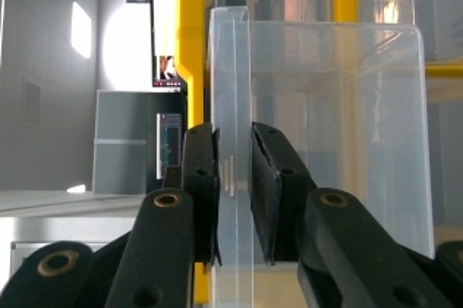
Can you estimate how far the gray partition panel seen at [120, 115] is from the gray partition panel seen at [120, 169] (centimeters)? 31.8 centimeters
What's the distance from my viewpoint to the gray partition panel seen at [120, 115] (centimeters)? 187.5 centimeters
